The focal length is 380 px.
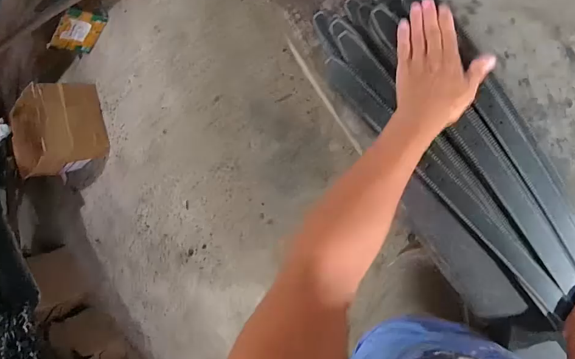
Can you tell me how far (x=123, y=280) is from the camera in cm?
189.9

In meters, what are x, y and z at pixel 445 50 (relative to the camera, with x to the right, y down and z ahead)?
(0.194, -0.164, 0.420)

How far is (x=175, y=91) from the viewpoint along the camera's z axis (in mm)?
1538

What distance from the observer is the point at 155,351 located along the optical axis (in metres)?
2.032

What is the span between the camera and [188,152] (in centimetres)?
156.2

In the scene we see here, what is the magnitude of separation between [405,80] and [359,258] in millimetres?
225

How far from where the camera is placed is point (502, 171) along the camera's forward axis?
0.437m

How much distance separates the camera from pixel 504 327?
49.5 cm

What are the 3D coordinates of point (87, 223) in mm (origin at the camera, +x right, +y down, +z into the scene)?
(-1202, 276, 1966)

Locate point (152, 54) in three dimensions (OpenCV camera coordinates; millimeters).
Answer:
(-650, -533, 1572)

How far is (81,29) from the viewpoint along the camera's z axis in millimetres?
1589

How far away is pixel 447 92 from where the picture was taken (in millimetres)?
412

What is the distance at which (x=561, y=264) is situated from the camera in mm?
429
